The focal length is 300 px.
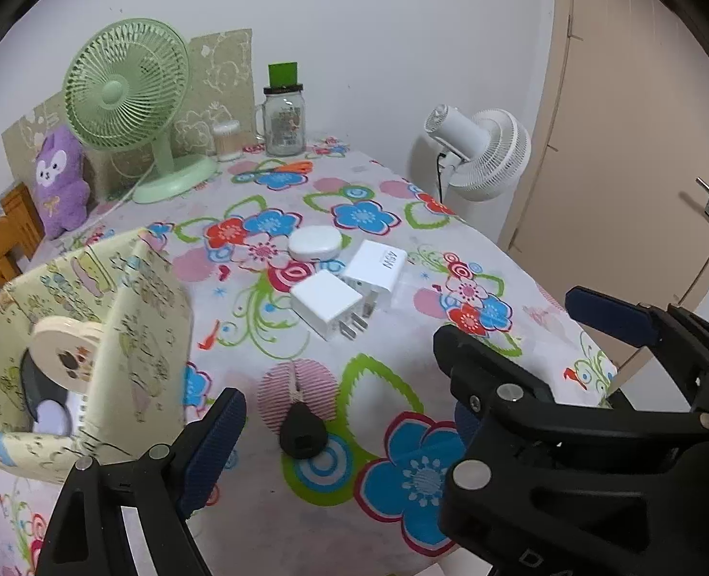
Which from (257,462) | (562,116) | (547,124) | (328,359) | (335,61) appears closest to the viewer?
(257,462)

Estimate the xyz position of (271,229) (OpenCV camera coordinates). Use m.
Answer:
(-0.095, -0.069, 0.330)

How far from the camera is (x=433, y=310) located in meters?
0.251

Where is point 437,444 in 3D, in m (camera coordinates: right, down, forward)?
(0.055, 0.101, 0.167)

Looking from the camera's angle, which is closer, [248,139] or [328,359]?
[328,359]

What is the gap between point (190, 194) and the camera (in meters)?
0.411

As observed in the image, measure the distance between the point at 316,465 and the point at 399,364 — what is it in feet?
0.312

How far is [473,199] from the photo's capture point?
2.383 feet

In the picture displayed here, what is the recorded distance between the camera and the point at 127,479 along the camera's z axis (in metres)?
0.052

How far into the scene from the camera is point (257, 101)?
524 millimetres

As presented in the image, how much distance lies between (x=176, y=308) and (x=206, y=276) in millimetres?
83

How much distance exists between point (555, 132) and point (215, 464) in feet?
4.279

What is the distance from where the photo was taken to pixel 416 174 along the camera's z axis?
2.870ft

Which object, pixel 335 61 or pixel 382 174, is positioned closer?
pixel 382 174

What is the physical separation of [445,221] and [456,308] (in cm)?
15.3

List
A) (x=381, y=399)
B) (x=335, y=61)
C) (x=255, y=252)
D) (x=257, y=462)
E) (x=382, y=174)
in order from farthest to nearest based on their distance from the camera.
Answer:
(x=335, y=61)
(x=382, y=174)
(x=255, y=252)
(x=381, y=399)
(x=257, y=462)

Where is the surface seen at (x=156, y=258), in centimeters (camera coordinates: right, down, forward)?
(-13.6, -2.3, 17.0)

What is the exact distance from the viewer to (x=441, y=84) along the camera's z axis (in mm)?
683

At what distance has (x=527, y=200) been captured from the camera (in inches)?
42.73

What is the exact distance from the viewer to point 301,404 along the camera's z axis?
0.183 metres

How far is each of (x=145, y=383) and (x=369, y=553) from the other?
0.158 m

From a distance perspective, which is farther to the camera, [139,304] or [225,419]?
[139,304]

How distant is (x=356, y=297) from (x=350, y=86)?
0.624 m
